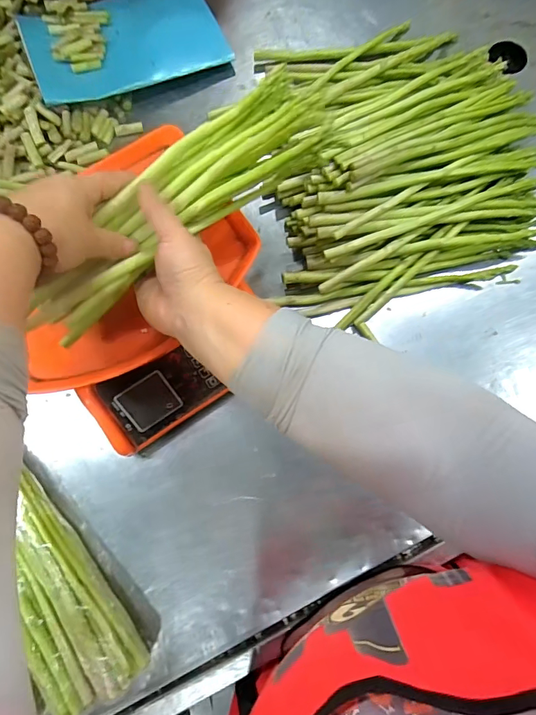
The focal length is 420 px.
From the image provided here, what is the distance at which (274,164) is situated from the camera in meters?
0.369

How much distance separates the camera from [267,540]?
50.5 cm

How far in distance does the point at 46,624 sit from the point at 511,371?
614 mm

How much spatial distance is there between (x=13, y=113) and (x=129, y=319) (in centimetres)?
39.3

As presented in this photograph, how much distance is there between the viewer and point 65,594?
44.5 centimetres

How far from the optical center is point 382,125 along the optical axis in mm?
532

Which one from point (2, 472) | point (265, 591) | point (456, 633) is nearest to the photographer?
point (456, 633)

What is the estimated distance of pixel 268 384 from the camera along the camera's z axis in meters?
0.297

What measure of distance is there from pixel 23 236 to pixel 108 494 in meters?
0.353

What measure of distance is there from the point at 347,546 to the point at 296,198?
1.444 feet

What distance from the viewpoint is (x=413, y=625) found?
21.3cm

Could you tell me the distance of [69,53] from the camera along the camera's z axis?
1.969 feet

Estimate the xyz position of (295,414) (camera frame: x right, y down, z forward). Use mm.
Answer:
(19, 40, 296)

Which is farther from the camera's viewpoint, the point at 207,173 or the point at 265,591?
the point at 265,591

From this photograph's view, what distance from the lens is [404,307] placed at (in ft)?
1.844

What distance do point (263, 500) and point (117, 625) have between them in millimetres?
199

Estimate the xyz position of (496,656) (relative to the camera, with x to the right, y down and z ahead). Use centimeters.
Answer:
(10.2, 13.4, 18.8)

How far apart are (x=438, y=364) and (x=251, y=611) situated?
37.4 cm

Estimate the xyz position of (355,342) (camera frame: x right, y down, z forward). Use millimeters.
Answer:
(60, -10, 291)

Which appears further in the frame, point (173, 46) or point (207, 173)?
point (173, 46)

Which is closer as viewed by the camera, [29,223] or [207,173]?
[29,223]

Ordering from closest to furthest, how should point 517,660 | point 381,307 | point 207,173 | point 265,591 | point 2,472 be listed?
point 517,660 → point 2,472 → point 207,173 → point 265,591 → point 381,307

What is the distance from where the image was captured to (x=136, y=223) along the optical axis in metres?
0.370
